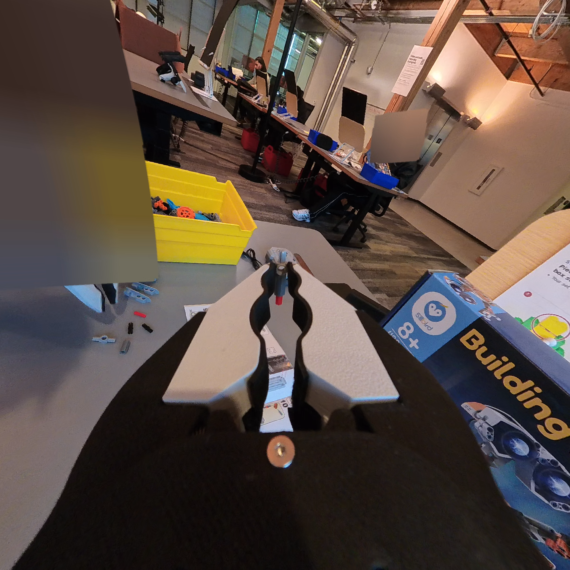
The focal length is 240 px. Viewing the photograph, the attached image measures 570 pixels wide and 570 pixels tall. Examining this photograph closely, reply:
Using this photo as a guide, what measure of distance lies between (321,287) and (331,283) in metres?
0.501

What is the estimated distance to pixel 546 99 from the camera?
4.948 metres

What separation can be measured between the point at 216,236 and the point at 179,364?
38.8 cm

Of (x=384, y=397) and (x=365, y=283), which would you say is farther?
(x=365, y=283)

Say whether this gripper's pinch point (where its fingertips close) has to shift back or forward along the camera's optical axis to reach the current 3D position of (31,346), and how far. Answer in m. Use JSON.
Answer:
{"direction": "forward", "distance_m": 0.112}

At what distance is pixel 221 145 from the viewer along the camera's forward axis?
3.895 meters

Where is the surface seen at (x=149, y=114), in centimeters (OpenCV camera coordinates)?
(-90.3, -113.6, 158.9)

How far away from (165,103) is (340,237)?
208.0cm

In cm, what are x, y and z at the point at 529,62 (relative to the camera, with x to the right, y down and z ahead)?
(482.3, -439.0, 471.8)

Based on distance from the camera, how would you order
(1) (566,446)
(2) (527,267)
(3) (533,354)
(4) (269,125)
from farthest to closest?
(4) (269,125), (2) (527,267), (3) (533,354), (1) (566,446)

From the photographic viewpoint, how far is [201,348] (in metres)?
0.079

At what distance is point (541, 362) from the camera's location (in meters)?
0.192

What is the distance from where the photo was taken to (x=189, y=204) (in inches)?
22.37

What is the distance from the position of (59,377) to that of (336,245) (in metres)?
2.546

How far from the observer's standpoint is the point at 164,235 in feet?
1.290

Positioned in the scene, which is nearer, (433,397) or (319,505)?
(319,505)

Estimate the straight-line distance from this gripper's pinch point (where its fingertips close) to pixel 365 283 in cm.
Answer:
219.7

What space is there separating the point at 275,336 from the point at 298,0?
10.734 ft

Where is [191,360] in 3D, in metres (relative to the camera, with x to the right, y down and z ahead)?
(-0.029, 0.024, 0.075)

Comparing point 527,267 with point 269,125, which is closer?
point 527,267

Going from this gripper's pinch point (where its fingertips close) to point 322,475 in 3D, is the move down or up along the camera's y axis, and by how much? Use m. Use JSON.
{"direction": "down", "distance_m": 0.050}

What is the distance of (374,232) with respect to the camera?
3477 mm

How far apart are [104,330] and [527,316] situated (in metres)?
0.516

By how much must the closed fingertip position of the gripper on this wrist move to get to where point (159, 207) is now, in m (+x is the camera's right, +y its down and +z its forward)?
(-0.270, -0.155, 0.366)

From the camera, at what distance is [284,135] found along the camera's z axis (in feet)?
9.846

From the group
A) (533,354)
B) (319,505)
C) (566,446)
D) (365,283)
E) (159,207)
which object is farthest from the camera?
(365,283)

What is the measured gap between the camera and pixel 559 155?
4879 mm
